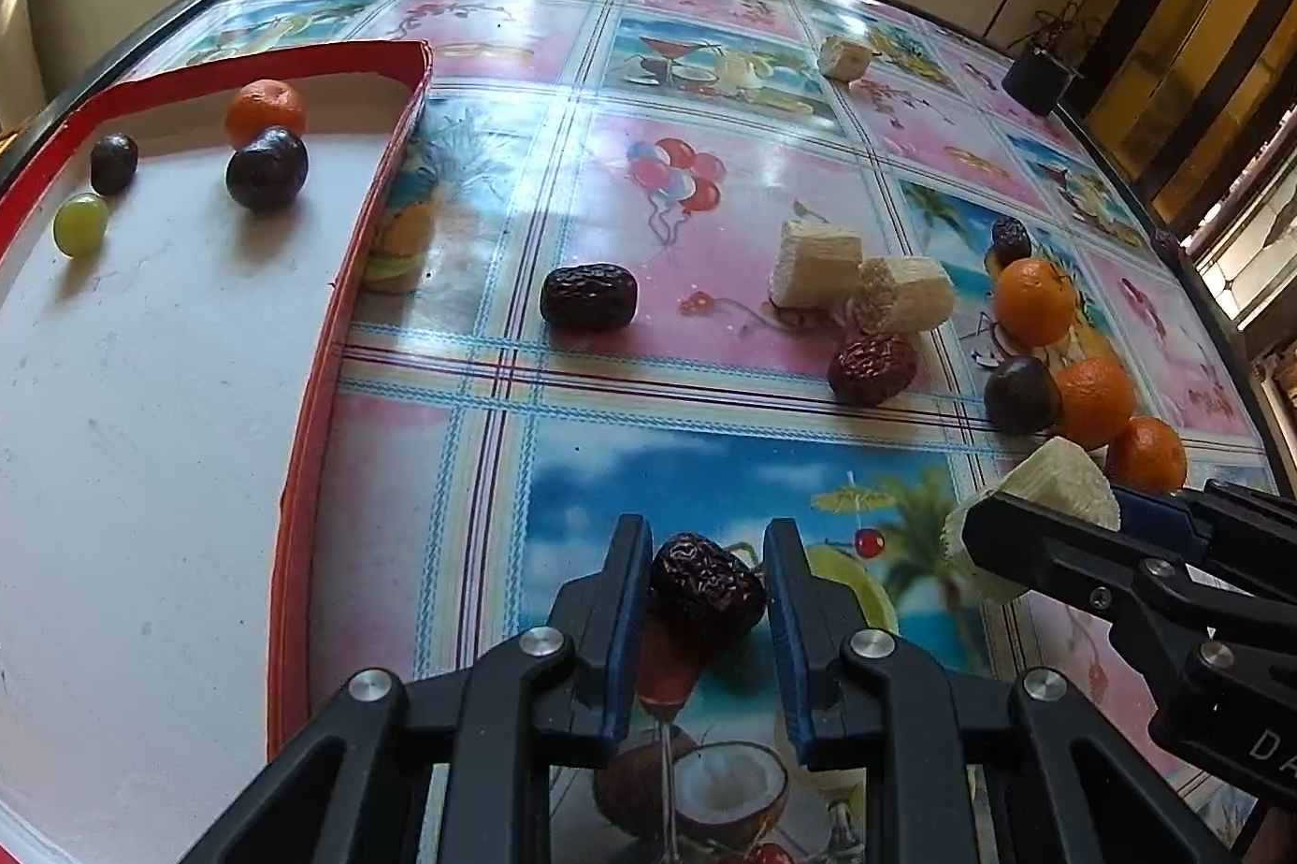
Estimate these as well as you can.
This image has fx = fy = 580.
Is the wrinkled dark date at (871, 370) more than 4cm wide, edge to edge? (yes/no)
No.
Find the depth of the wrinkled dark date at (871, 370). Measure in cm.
15.8cm.
